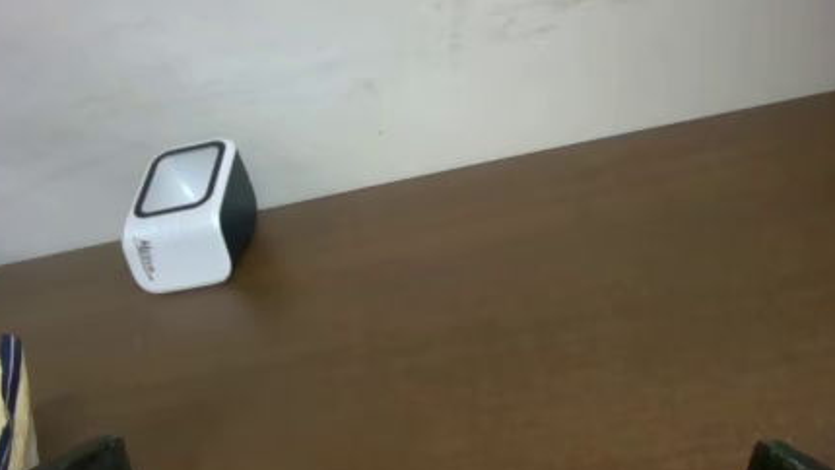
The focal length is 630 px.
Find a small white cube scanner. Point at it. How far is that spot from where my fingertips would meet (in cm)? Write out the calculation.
Where the fingertips would meet: pixel (433, 469), depth ≈ 9.5 cm
Small white cube scanner: pixel (189, 230), depth ≈ 51.1 cm
Forward = object depth − fingertip depth = 51.1 − 9.5 = 41.6 cm
Right of the fingertips ≈ -19.9 cm
Down from the fingertips ≈ -4.2 cm
Distance = √(forward² + right² + down²) = √(41.6² + (-19.9)² + (-4.2)²) = 46.3 cm
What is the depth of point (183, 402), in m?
0.40
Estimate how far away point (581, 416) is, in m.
0.32
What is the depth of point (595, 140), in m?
0.61
